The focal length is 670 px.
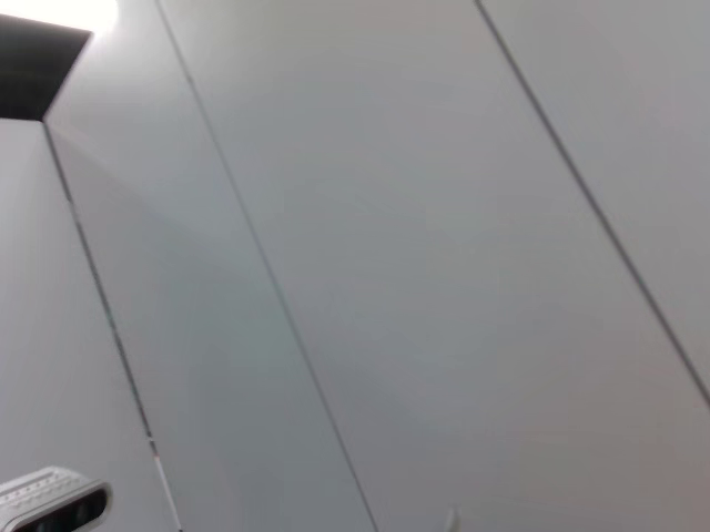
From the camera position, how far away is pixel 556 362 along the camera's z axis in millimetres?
605

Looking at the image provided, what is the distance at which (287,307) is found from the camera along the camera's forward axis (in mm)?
837

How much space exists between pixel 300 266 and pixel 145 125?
0.377 meters

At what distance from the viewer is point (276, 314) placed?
85.2cm

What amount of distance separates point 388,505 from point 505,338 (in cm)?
25.3

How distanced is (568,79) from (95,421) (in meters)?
0.835

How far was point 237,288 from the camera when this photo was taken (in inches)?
35.42

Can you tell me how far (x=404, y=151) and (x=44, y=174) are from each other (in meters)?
0.789

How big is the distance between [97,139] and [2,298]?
29.1 centimetres

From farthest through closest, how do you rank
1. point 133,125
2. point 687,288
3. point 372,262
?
point 133,125 > point 372,262 > point 687,288

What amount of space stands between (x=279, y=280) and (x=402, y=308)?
0.645ft

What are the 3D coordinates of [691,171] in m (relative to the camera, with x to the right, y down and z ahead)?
(0.246, -0.072, 0.507)

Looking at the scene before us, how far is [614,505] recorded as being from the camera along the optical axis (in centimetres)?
58.2

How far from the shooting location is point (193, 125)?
93.1cm

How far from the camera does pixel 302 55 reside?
781 mm

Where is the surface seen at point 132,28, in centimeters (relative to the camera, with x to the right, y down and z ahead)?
(-34.1, -35.6, 100.6)

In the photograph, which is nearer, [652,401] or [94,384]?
[652,401]

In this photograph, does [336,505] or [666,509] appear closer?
[666,509]

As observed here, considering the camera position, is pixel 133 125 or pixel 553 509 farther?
pixel 133 125

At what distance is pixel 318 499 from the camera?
82.5 cm

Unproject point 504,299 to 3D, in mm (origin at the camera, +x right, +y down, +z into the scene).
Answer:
(134, 30, 634)

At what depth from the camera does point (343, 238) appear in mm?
764

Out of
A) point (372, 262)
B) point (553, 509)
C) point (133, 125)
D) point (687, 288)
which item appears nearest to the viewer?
point (687, 288)
